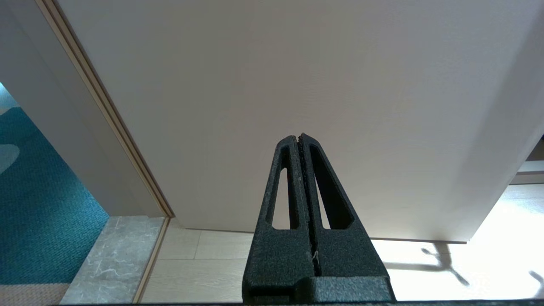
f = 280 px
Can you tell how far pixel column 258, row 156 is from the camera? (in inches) Roughly 28.3 inches from the viewpoint.
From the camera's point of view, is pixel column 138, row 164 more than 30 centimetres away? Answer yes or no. yes
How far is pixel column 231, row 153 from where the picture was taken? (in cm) The depth is 72.3 centimetres.
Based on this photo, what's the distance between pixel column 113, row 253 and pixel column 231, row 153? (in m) I get 0.591 metres.
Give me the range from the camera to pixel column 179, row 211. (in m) I'd estimate 0.934 metres.
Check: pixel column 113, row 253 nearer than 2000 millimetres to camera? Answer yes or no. yes
